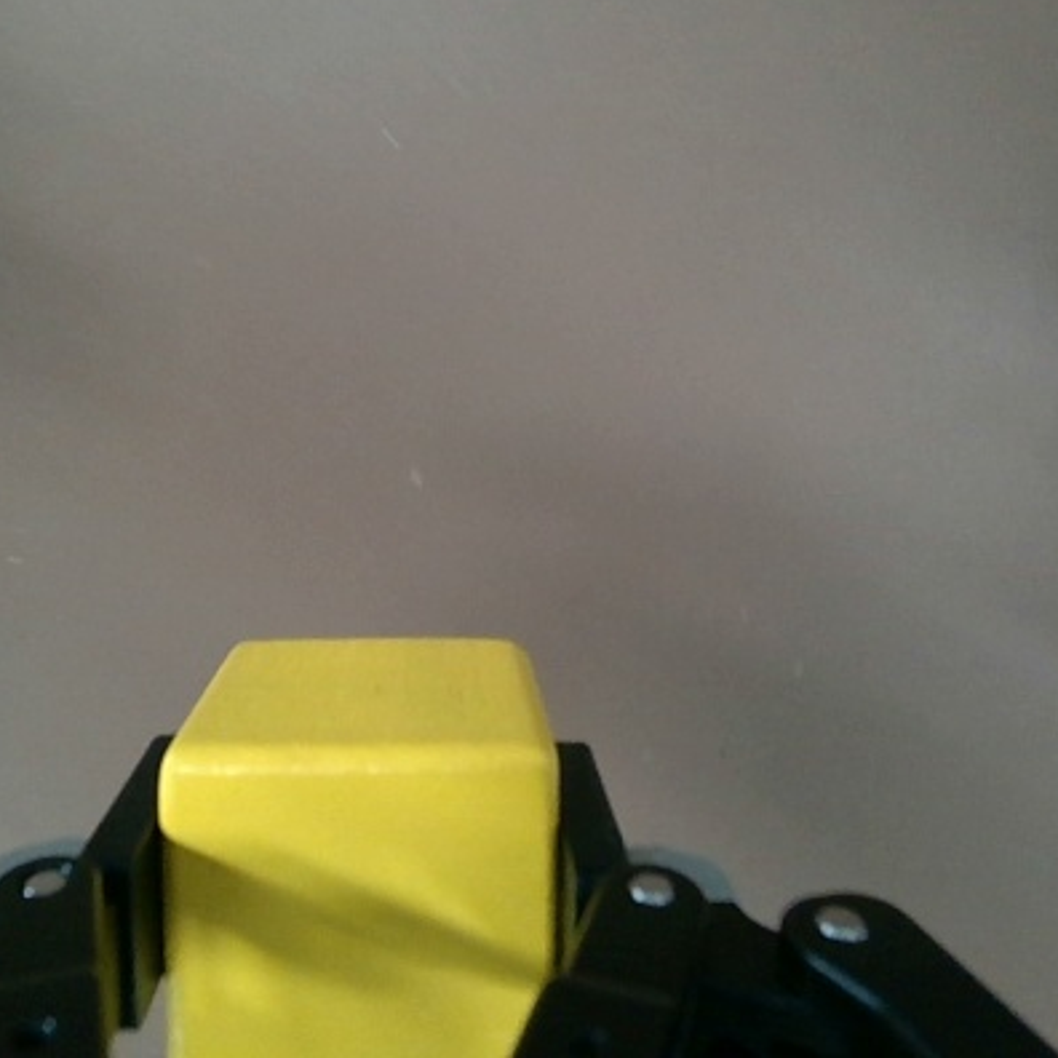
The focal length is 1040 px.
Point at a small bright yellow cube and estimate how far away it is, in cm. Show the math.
Location: (362, 789)
Endpoints: (169, 848), (554, 848)
Size in pixels = 554 - 169 = 385 px
Real size ≈ 4.9 cm
Distance = focal length * real size / size in pixels = 1040 * 4.9 / 385 = 13.2 cm
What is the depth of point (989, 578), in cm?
45.0
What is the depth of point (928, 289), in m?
0.424
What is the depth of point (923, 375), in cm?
43.3
